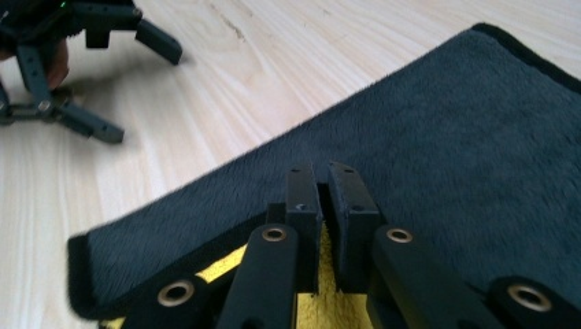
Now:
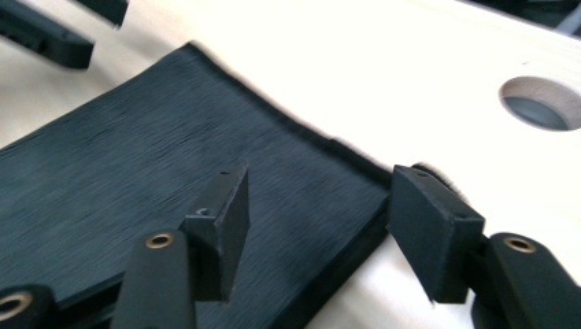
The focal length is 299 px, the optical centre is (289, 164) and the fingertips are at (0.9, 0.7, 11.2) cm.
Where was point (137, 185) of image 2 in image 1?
[462, 165]
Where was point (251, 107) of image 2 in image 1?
[579, 96]
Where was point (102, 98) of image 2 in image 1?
[398, 74]
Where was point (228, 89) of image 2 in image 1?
[544, 75]
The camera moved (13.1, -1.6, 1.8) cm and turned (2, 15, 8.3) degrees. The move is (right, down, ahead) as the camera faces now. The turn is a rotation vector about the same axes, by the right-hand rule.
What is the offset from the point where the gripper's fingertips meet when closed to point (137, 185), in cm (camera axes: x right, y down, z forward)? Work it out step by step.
In image 1: (462, 165)
Lens distortion: small
Corrected for the turn = (462, 165) rotated by (-2, -15, -8.3) degrees = (369, 158)
Shift in x = 369 - 137 = 232 px
Pixels from centre = 369 - 289 = 80 px
Depth = (focal length * move right - pixels from centre * move ahead) / shift = (299 * 13.1 - 80 * 1.8) / 232 = (3916.9 - 144) / 232 = 3772.9 / 232 = 16.3 cm
Right of the camera = (x - centre x) * depth / focal length = (137 - 289) * 16.3 / 299 = -8.3 cm
Down from the camera = (y - centre y) * depth / focal length = (185 - 164) * 16.3 / 299 = 1.1 cm
Offset = (right, down, depth) - fingertips = (-8.3, 1.1, 16.3) - (0.9, 0.7, 11.2) = (-9.2, 0.4, 5.1) cm
Between the fingers? no
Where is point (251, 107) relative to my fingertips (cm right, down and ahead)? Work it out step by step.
In image 1: (579, 96)
Lens distortion: small
Corrected for the turn = (579, 96) rotated by (-2, -15, -8.3) degrees = (445, 89)
Shift in x = 445 - 251 = 194 px
Pixels from centre = 445 - 289 = 156 px
Depth = (focal length * move right - pixels from centre * move ahead) / shift = (299 * 13.1 - 156 * 1.8) / 194 = (3916.9 - 280.8) / 194 = 3636.1 / 194 = 18.7 cm
Right of the camera = (x - centre x) * depth / focal length = (251 - 289) * 18.7 / 299 = -2.4 cm
Down from the camera = (y - centre y) * depth / focal length = (107 - 164) * 18.7 / 299 = -3.6 cm
Offset = (right, down, depth) - fingertips = (-2.4, -3.6, 18.7) - (0.9, 0.7, 11.2) = (-3.3, -4.3, 7.5) cm
Between the fingers? no
